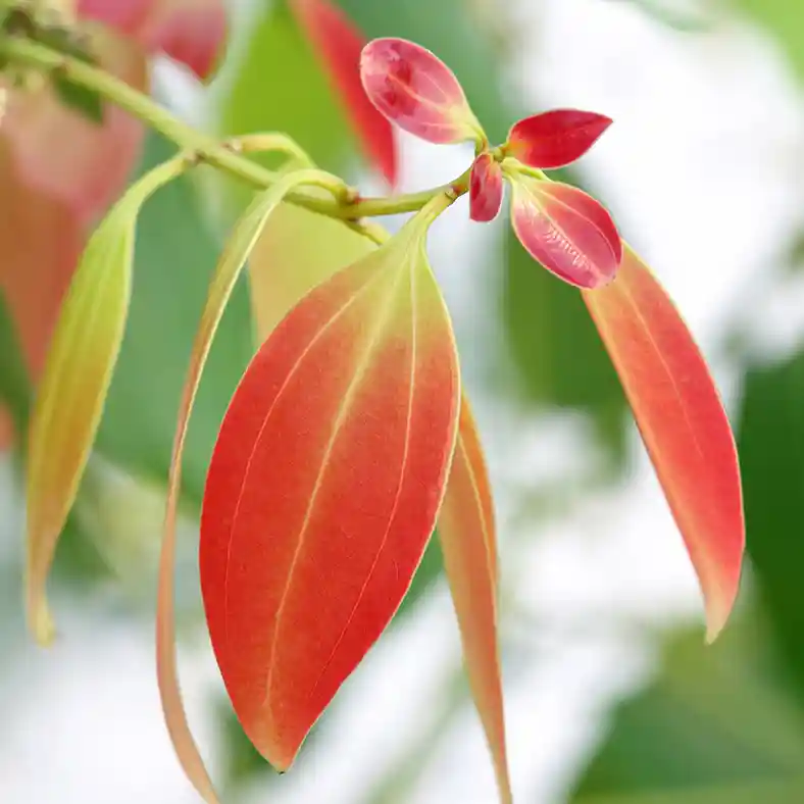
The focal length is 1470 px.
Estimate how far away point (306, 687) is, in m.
0.21
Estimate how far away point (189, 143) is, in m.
0.25
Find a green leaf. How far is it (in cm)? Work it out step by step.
Position in the image: (79, 384)
Edges: (34, 633), (156, 167)
Size in pixels = sqrt((156 - 34)^2 + (633 - 167)^2) = 482 px
True size: about 8.2 cm
Distance = focal length * true size / size in pixels = 1470 * 8.2 / 482 = 25.0 cm
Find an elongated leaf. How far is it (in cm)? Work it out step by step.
Position in the image: (192, 380)
Edges: (192, 783), (258, 196)
Size in pixels = sqrt((258 - 192)^2 + (783 - 196)^2) = 591 px
True size: about 9.4 cm
Distance = focal length * true size / size in pixels = 1470 * 9.4 / 591 = 23.4 cm
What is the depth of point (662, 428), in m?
0.24
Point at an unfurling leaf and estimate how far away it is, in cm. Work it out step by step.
Position in the image: (327, 489)
Edges: (253, 742), (408, 223)
Size in pixels = sqrt((408 - 253)^2 + (742 - 223)^2) = 542 px
True size: about 8.1 cm
Distance = focal length * true size / size in pixels = 1470 * 8.1 / 542 = 22.0 cm
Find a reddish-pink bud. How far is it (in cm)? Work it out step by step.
Position in the image: (417, 92)
Edges: (364, 47), (482, 139)
Size in pixels = sqrt((482 - 364)^2 + (139 - 47)^2) = 150 px
True size: about 2.3 cm
Distance = focal length * true size / size in pixels = 1470 * 2.3 / 150 = 22.5 cm
